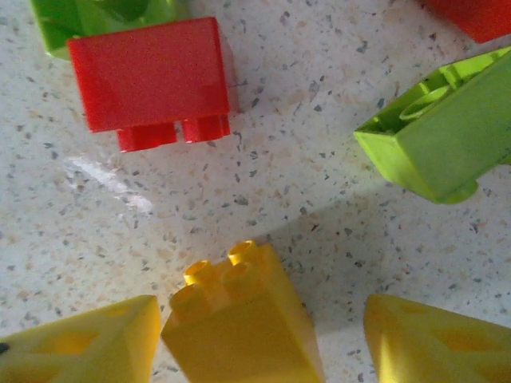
What is the current distance between the fingertips and the red brick at [152, 75]? Round it.
Looks like 3 inches.

Can you see if the green brick at [447, 144] is left of the fingertips?
no

So how far away from us is the yellow brick at [239, 328] in this picture? Round it.
The depth is 3 inches.

